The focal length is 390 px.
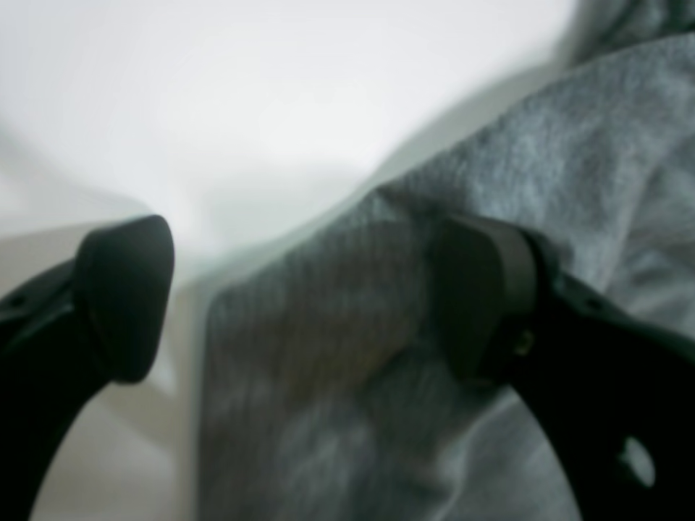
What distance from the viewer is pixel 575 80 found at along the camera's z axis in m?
0.110

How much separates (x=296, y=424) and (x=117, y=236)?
0.208ft

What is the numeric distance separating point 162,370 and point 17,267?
52 mm

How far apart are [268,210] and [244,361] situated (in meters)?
0.046

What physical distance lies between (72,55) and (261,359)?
0.333 ft

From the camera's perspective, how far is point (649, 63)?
0.368ft

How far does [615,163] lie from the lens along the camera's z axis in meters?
0.111

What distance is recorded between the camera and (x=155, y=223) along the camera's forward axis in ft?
0.296

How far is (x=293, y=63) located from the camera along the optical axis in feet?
0.385

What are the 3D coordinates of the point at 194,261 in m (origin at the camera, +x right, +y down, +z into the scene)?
(-0.046, 0.000, 0.116)

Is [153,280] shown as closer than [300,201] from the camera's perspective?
Yes

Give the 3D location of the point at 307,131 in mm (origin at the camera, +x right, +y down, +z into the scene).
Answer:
(-13, -39, 120)

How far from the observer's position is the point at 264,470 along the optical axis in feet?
0.332

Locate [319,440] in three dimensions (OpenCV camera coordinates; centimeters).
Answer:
(-0.8, 4.8, 10.3)

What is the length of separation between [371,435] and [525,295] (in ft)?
0.187

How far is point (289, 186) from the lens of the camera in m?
0.120

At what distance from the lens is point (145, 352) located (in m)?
0.084

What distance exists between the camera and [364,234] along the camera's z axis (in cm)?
10.3

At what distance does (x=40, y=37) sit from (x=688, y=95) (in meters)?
0.182
